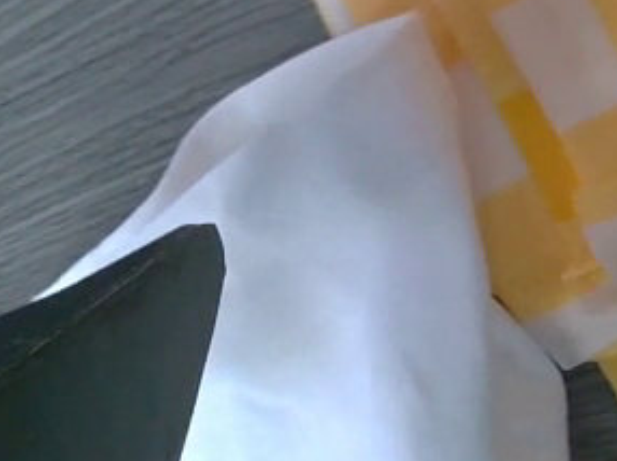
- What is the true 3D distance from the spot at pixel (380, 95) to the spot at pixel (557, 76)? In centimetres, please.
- 3.2 centimeters
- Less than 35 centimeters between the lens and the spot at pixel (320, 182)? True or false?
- True
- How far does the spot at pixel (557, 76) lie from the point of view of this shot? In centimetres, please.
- 14.5 centimeters
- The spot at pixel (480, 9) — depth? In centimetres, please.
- 15.0 centimeters
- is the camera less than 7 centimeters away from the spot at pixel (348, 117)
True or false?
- False
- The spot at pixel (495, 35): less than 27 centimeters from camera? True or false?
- True
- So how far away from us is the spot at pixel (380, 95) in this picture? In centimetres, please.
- 15.4 centimeters
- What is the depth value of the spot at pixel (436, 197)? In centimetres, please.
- 15.3 centimeters
